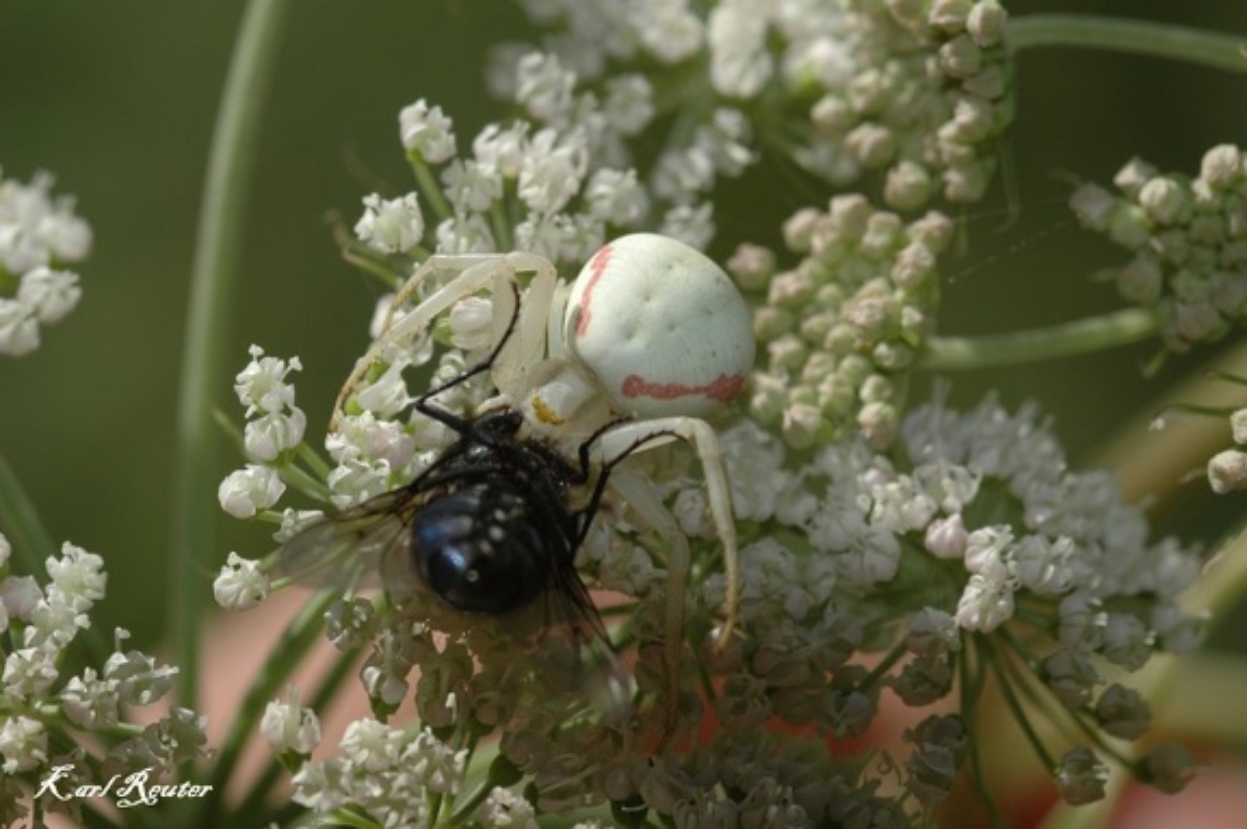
(1) Jaw opening for the white flower cluster at x=938, y=579? Report lengths in millimeters. Reply in plain English.
Solution: I'd estimate 17 millimeters.
(2) Could you figure out which of the black fly at x=477, y=529 and the green flower stem at x=1040, y=343 is farther away? Reply in plain English.
Solution: The green flower stem.
(3) Compute the norm of the vector from the white crab spider at x=607, y=369 to the black fly at x=477, y=529. Report lengths in millimeters. Reply in plain English.
Solution: Best guess: 13 millimeters.
